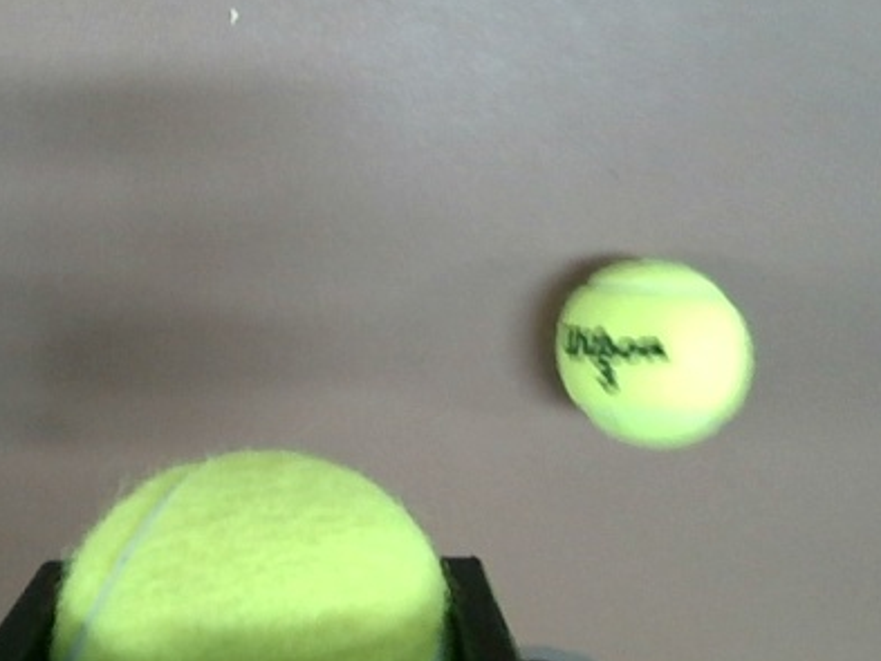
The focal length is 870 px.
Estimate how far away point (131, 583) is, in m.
0.12
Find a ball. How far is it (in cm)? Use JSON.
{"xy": [247, 630], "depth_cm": 11.0}
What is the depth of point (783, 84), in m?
0.33
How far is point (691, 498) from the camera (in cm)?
36.6
